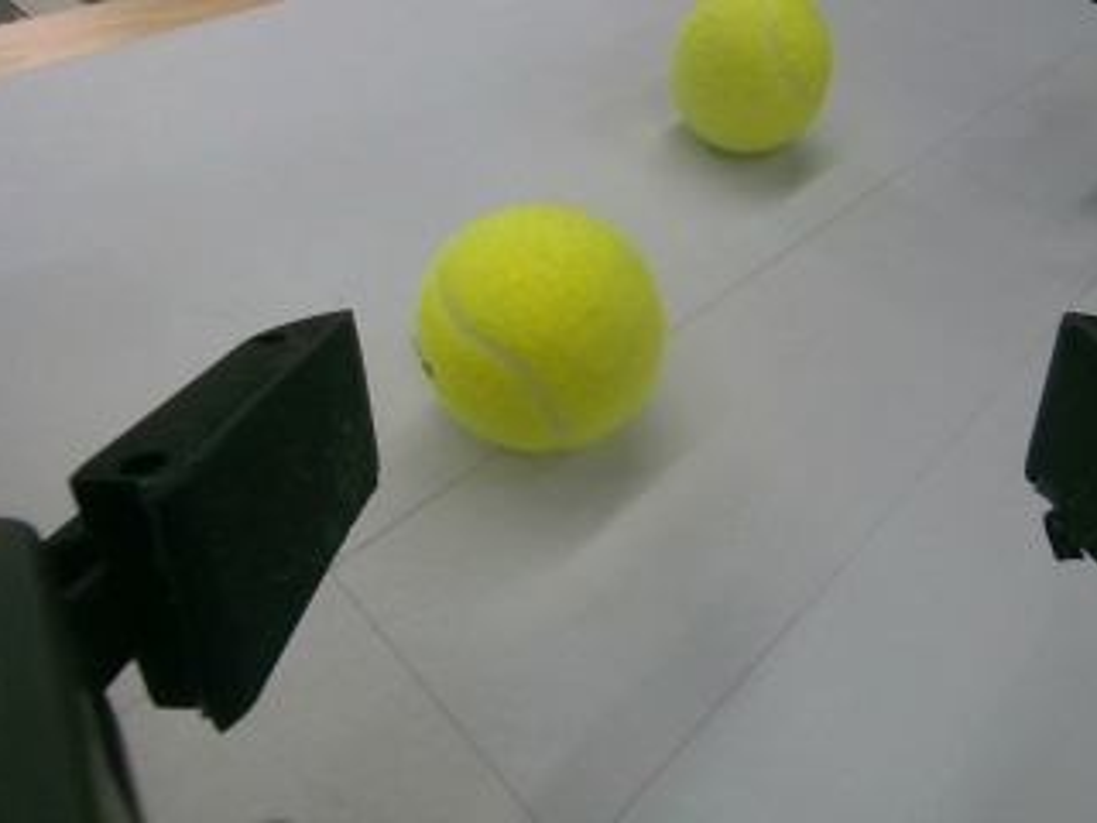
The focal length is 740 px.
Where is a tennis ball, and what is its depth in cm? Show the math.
Pixel: (539, 313)
Edge pixels: (416, 327), (663, 327)
Size in pixels = 663 − 416 = 247 px
Actual size ≈ 6.2 cm
Depth = focal length × actual size ÷ size in pixels = 740 × 6.2 ÷ 247 = 18.6 cm
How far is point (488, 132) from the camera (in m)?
0.317
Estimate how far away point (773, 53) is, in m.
0.277
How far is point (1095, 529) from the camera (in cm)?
8.4
